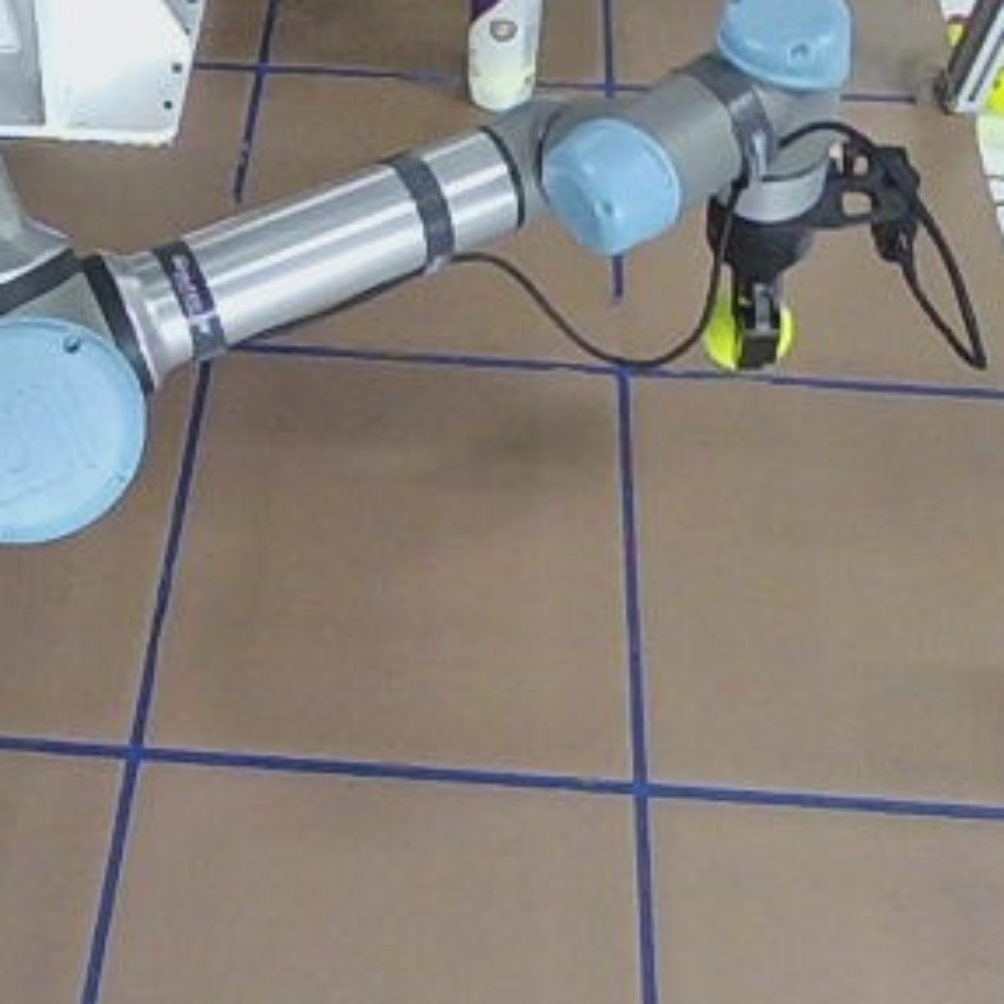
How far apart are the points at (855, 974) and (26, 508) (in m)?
0.698
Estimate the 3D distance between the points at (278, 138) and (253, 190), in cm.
8.0
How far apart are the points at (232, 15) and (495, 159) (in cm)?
79.0
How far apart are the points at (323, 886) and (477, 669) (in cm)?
21.1
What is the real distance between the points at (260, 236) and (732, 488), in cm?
55.9
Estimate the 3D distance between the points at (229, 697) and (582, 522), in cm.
34.2
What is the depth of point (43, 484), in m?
0.628
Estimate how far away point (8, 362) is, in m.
0.603
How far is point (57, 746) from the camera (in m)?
1.025
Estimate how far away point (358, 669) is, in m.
1.061
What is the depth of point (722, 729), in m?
1.035
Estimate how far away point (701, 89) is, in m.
0.761
